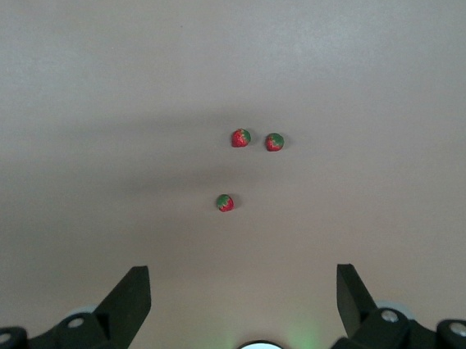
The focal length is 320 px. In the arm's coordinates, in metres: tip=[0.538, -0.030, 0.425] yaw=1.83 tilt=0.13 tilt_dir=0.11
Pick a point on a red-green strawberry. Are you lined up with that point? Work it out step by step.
Red-green strawberry: at (274, 139)
Where the gripper would land: (260, 129)
Error right in the image ≈ 0.025 m
Error up in the image ≈ -0.016 m
Image right, in the arm's axes = (cos(yaw), sin(yaw)) = (cos(1.83), sin(1.83)) = (-0.256, 0.967)
Image up, in the arm's axes = (-sin(yaw), cos(yaw)) = (-0.967, -0.256)
Move = error right · image right + error up · image up = 0.025 · (-0.256, 0.967) + (-0.016) · (-0.967, -0.256) = (0.009, 0.028) m
Goal = tip + move = (0.538, -0.030) + (0.009, 0.028) = (0.547, -0.002) m
Length of the move = √(0.009² + 0.028²) = 0.029 m
Lined up (within 0.02 m)? 0.029 ≥ 0.02, so no
